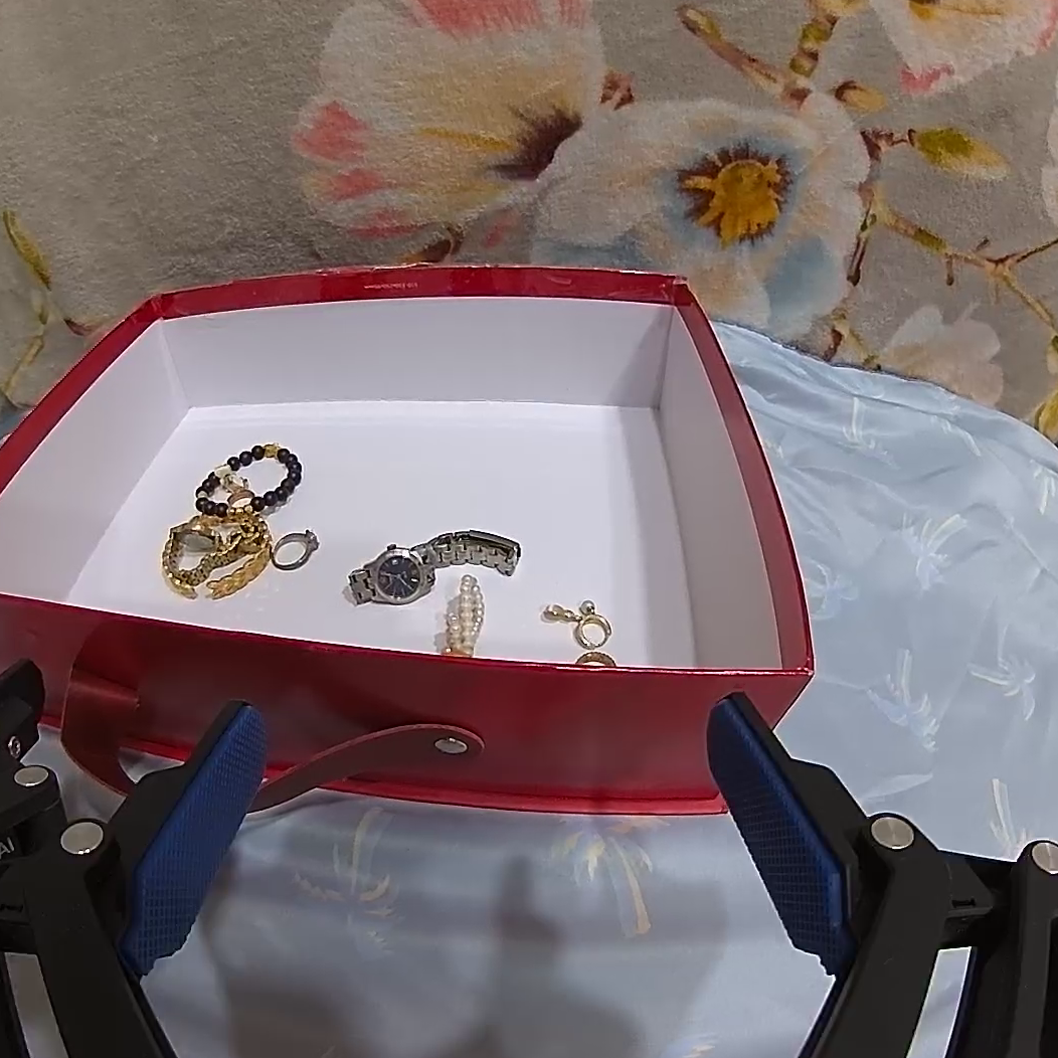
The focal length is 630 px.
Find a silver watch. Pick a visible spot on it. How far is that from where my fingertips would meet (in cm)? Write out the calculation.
Where the fingertips would meet: pixel (494, 714), depth: about 12.9 cm
Silver watch: pixel (430, 564), depth: about 28.3 cm
Forward = object depth - fingertip depth = 28.3 - 12.9 = 15.4 cm
Right of the fingertips: about -2.8 cm
Down from the fingertips: about -2.6 cm
Straight-line distance = sqrt(forward^2 + right^2 + down^2) = sqrt(15.4^2 + (-2.8)^2 + (-2.6)^2) = 15.9 cm
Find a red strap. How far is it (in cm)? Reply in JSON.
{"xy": [325, 760], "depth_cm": 17.3}
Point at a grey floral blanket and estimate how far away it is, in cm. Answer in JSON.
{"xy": [586, 118], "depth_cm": 28.4}
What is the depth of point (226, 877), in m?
0.18
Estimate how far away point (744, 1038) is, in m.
0.14
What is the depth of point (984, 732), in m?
0.22
